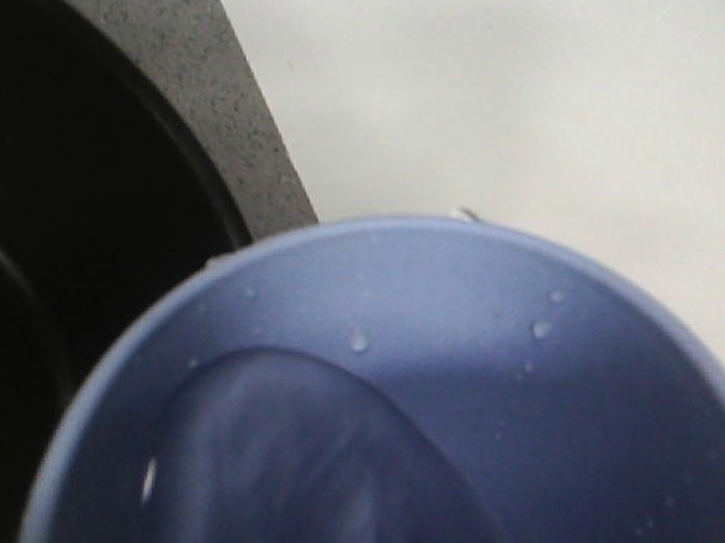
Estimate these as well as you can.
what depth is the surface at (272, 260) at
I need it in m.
0.107 m
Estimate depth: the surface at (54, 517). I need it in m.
0.079 m
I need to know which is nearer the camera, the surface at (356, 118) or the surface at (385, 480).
The surface at (385, 480)
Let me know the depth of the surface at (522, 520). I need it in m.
0.108 m
